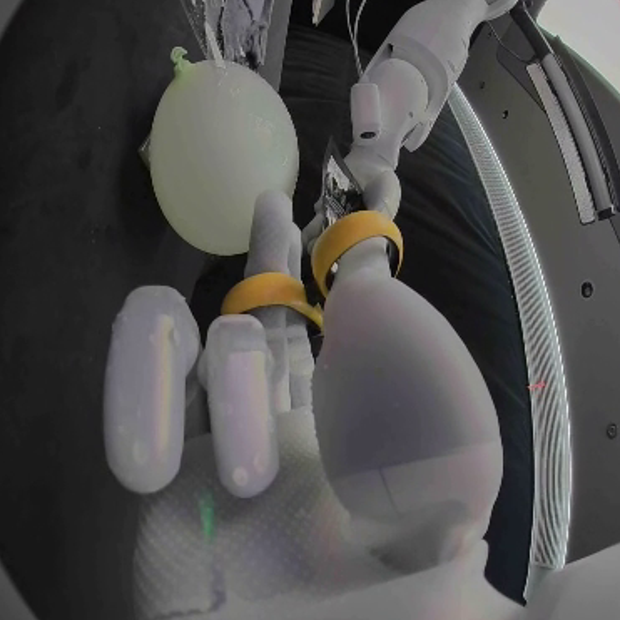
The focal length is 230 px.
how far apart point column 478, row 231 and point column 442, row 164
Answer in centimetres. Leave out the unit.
48.0
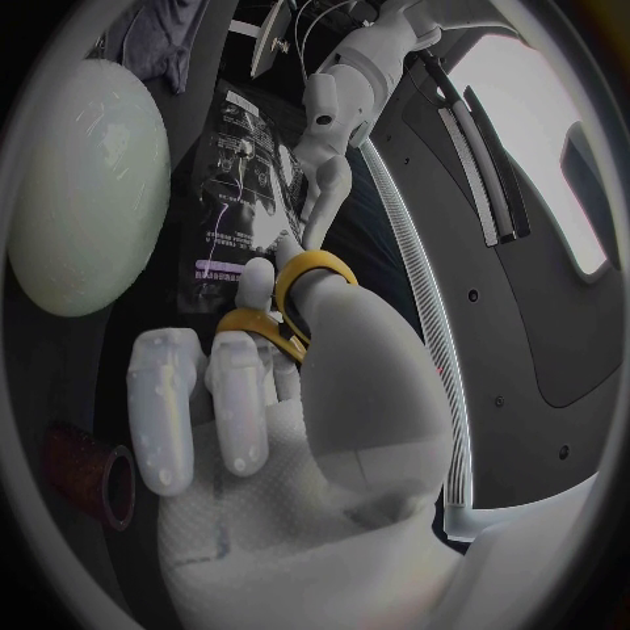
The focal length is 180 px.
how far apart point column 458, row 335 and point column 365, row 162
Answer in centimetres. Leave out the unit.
210.8
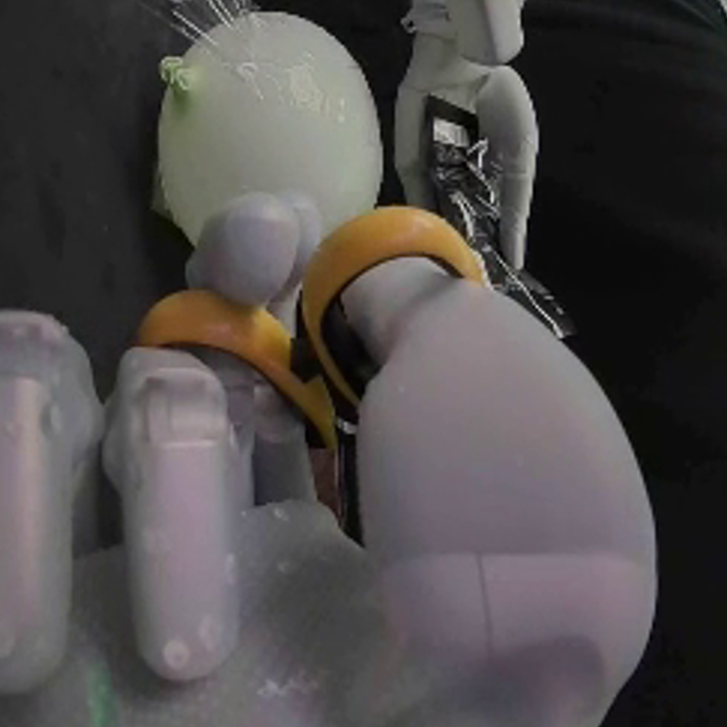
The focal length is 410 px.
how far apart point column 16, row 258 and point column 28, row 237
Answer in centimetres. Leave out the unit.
1.1
